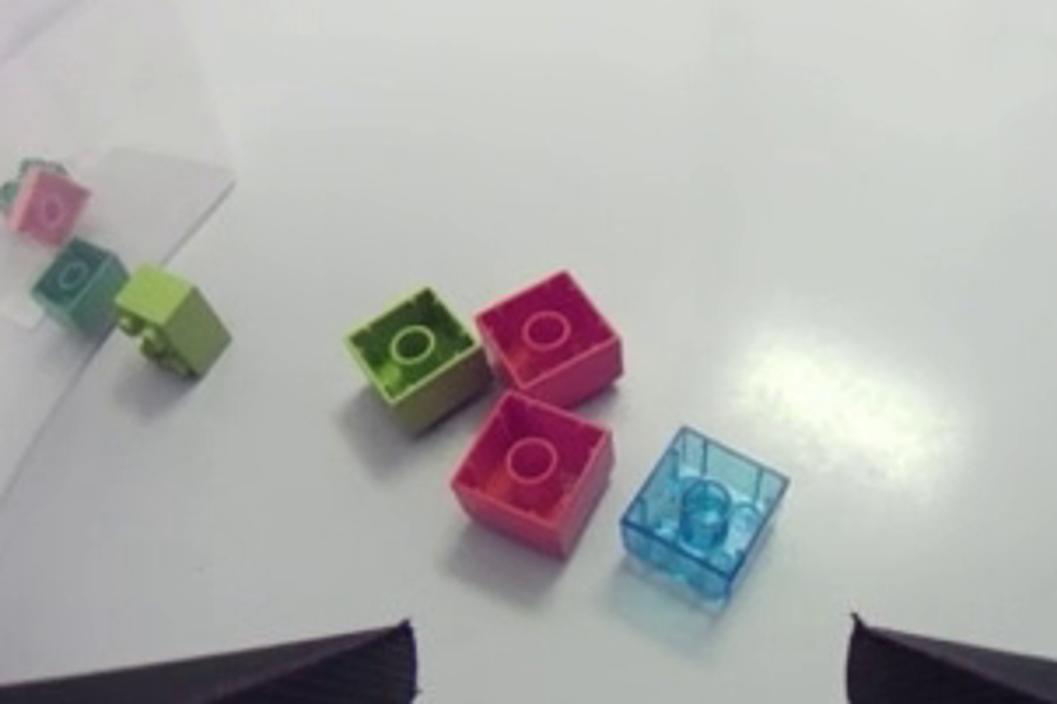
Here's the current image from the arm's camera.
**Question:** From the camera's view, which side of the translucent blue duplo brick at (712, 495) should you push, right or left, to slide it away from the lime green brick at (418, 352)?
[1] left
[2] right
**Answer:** [1] left

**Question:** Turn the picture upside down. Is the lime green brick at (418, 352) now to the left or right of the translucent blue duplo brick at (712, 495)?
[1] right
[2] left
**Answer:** [1] right

